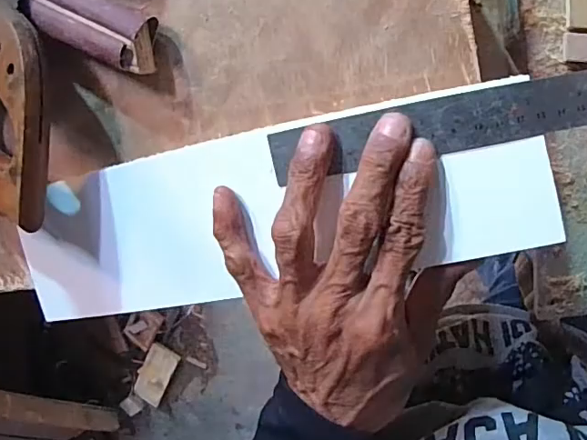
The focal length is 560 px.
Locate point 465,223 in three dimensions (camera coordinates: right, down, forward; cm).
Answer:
(8.1, 0.2, 25.5)

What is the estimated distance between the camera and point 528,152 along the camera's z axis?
0.239 meters

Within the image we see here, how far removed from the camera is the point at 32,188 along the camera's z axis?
0.276 metres

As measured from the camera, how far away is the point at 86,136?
1.031 ft

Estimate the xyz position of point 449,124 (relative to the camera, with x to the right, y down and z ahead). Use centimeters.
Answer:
(7.1, -4.4, 24.7)

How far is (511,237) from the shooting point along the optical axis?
25.2cm

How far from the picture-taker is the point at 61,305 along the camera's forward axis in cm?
32.9

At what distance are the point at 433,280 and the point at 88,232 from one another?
0.193 meters

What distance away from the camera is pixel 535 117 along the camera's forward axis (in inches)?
9.23

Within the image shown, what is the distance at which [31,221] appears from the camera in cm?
28.0

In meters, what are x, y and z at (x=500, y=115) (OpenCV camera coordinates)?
(0.093, -0.048, 0.239)

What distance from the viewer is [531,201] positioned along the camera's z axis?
0.244 meters

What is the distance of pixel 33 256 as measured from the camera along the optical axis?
0.325 meters
